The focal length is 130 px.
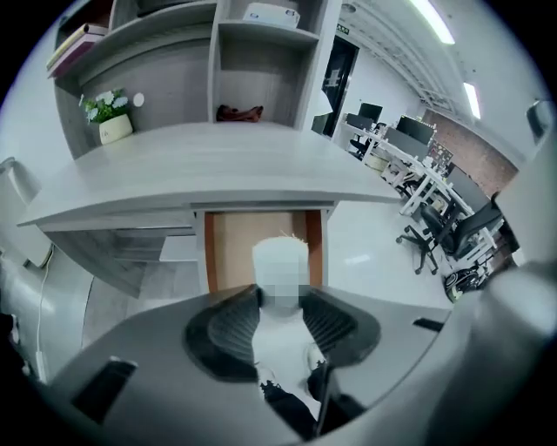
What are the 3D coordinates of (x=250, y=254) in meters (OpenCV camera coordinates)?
(-0.048, 0.056, 0.220)

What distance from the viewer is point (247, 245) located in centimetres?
22.1

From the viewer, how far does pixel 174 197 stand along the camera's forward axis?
0.309ft

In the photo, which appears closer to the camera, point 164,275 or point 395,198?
point 395,198

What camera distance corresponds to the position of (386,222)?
4.353 feet

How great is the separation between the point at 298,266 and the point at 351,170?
6.69 inches

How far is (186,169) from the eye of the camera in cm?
11.6

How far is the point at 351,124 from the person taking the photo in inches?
91.47

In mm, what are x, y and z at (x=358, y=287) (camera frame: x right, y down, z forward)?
(545, 441, 767)

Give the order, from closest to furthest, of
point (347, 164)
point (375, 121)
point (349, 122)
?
1. point (347, 164)
2. point (375, 121)
3. point (349, 122)

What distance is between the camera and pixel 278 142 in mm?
210

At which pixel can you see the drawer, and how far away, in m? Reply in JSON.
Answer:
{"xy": [231, 253], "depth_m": 0.216}

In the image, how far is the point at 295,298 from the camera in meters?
0.103

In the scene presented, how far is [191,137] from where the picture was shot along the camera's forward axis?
19.3cm

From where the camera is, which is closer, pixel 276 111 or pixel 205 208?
pixel 205 208

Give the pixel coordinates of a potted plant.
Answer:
(108, 122)

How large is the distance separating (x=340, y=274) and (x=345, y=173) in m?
0.845

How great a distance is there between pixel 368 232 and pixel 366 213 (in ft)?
1.044

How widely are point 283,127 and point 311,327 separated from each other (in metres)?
0.435
